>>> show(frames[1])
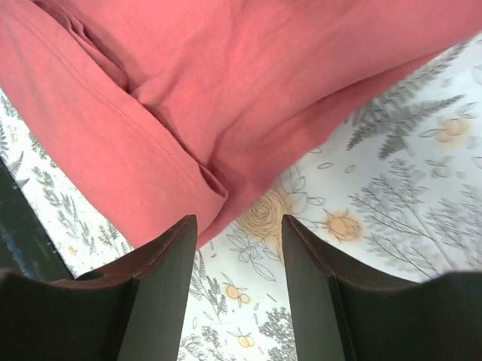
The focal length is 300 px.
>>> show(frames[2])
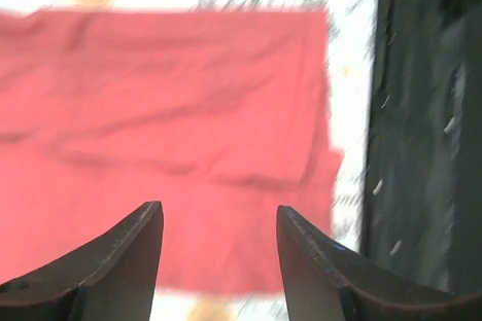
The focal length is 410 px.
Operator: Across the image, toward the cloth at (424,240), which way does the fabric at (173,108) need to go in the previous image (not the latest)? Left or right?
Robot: right
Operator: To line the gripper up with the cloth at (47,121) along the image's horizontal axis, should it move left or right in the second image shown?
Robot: left
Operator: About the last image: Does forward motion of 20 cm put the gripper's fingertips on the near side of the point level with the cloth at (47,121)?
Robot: No.
